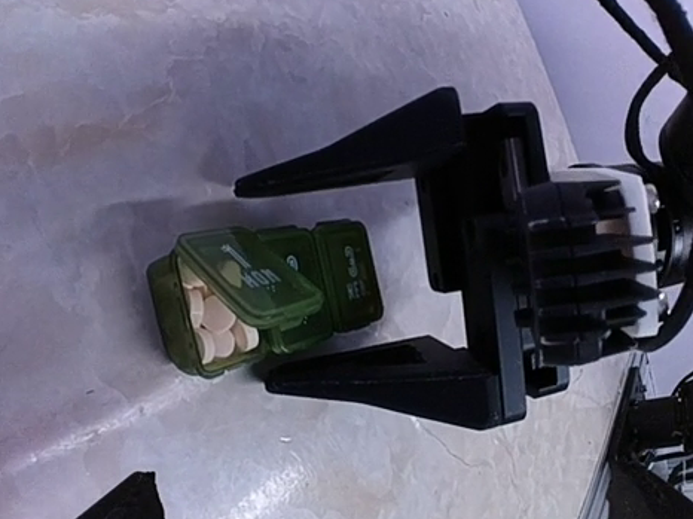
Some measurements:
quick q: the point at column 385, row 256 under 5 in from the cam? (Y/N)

N.

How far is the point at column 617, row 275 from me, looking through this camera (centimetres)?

It's 8.4 cm away.

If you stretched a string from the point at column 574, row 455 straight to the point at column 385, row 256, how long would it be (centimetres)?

Roughly 29.0 cm.

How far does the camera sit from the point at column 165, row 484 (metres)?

About 0.149 m from the camera.

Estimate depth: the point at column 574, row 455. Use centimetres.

It's about 40.9 cm away.

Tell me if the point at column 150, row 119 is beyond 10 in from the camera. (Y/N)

N.

